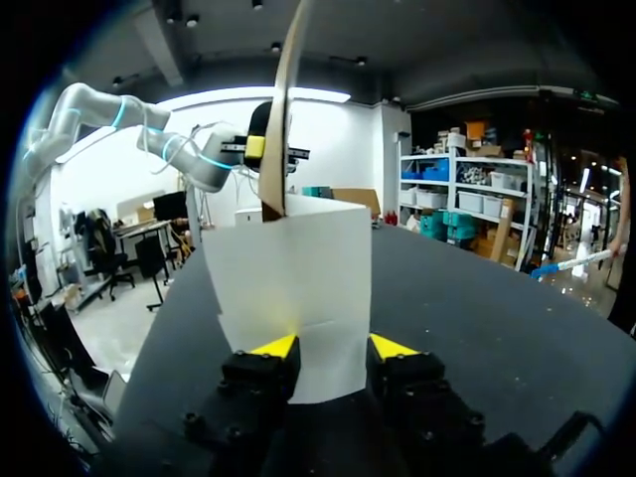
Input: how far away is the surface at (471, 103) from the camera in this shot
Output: 205.4 centimetres
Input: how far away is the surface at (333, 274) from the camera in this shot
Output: 10.1 centimetres
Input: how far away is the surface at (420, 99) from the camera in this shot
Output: 269.3 centimetres
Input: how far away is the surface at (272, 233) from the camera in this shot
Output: 8.7 centimetres
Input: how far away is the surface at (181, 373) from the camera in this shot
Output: 13.4 centimetres
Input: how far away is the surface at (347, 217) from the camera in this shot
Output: 9.2 centimetres
